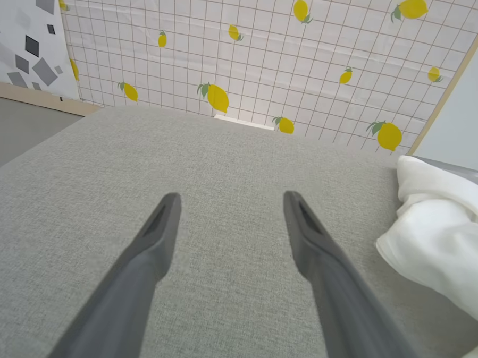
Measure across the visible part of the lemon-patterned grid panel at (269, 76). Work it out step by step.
Actual size ~ 119.7 cm
Opposite edges: (80, 76), (453, 76)
Size in pixels = 453 - 80 = 373 px
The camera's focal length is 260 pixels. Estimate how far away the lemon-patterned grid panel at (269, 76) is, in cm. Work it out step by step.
Distance = focal length * actual size / size in pixels = 260 * 119.7 / 373 = 83.4 cm
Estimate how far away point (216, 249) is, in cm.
21.1
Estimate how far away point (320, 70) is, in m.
0.770
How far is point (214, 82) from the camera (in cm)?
86.6
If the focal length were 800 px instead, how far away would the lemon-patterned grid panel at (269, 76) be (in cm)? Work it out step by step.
Distance = focal length * actual size / size in pixels = 800 * 119.7 / 373 = 256.7 cm
